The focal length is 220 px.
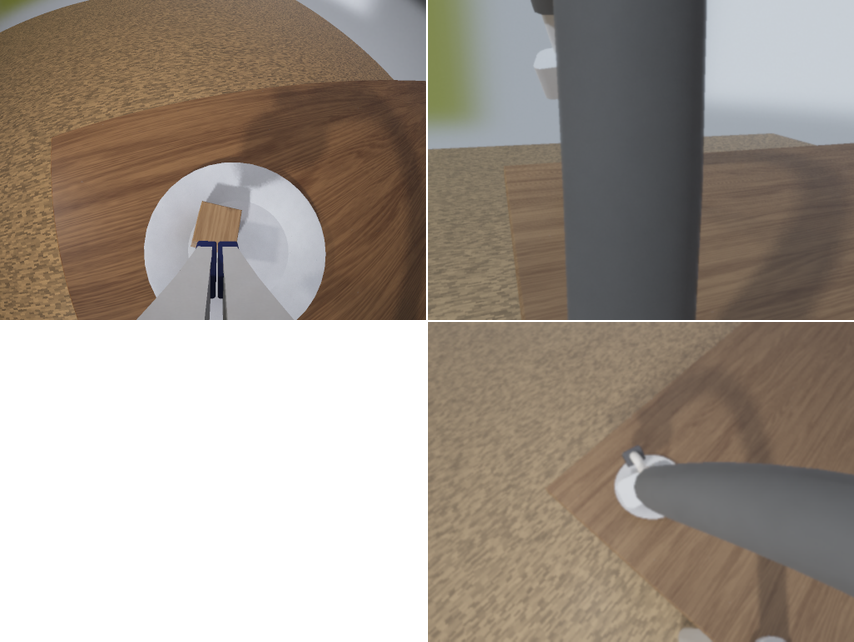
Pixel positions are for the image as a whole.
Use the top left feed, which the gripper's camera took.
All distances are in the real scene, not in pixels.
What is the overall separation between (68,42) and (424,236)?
3096mm

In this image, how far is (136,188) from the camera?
21.2 centimetres

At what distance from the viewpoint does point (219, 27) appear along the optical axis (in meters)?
2.403

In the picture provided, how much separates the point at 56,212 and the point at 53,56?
100.83 inches

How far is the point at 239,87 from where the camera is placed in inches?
70.12

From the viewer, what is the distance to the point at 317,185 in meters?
0.248

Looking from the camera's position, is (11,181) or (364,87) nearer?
(364,87)

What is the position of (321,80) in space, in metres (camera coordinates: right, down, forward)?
(1.246, -0.912, 2.139)

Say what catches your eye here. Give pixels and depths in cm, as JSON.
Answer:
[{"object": "cube", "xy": [216, 223], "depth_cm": 16.6}, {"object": "plate", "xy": [264, 235], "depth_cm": 20.2}]

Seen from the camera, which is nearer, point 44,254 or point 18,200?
point 44,254

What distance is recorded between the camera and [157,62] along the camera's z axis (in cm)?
182.5

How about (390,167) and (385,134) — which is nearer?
(390,167)

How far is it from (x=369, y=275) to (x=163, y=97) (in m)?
1.632

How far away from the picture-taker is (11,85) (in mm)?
1461

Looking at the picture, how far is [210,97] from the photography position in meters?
0.296

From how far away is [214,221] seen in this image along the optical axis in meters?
0.167

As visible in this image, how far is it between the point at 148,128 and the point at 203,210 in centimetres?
13.6

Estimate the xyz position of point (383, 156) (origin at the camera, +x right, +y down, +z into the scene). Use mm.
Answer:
(304, -5, 301)
